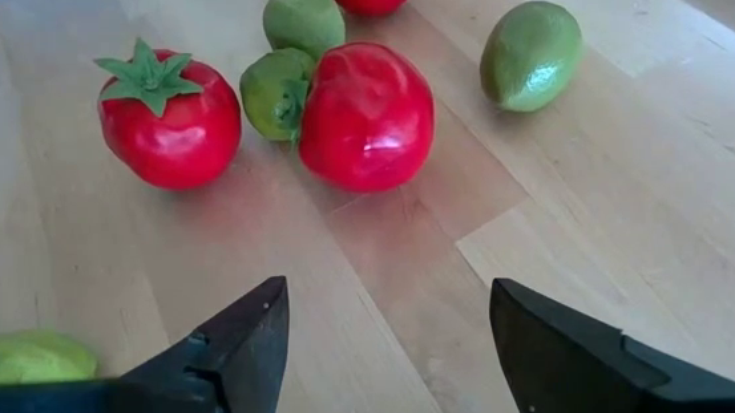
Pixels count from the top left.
Q1. If the camera image were accidentally flipped horizontally twice, which side of the gripper would the green fruit near (532,53) be on, left or right?
A1. right

Q2. If the red tomato near (367,124) stays put and the green fruit near (532,53) is nudged so they separate, which way is the green fruit near (532,53) nudged, left or right, as the camera sees it?
A2. right

